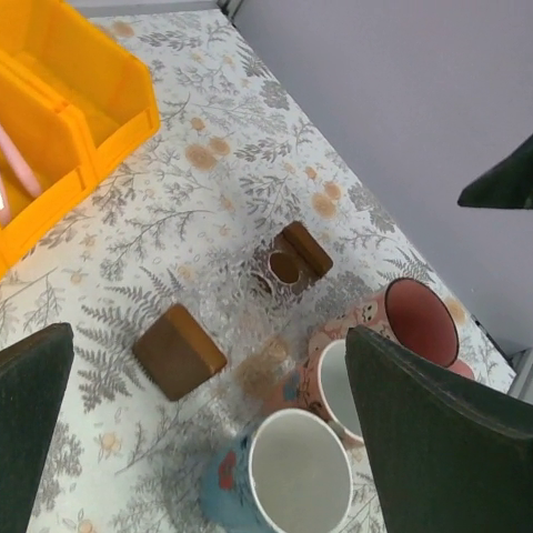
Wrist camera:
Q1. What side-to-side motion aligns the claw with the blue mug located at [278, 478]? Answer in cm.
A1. About 4.8 centimetres right, I think.

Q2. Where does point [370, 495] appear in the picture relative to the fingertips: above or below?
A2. Point [370, 495] appears below the fingertips in the picture.

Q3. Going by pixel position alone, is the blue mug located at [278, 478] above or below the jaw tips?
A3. In the image, the blue mug located at [278, 478] is below the jaw tips.

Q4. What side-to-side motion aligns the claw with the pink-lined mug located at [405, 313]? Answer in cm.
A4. About 18.2 centimetres right, I think.

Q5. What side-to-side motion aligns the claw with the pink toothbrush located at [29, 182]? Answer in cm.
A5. About 16.4 centimetres left, I think.

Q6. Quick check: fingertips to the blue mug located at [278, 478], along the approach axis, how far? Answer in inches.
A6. 1.1 inches forward.

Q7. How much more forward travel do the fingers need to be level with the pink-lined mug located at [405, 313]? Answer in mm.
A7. 179 millimetres from the fingertips.

